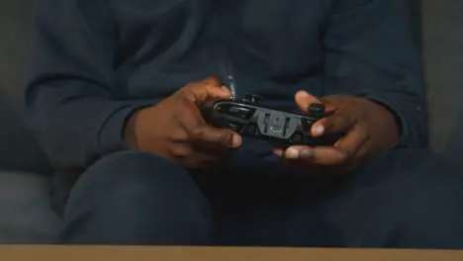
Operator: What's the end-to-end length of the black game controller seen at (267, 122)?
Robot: Around 0.14 m long.
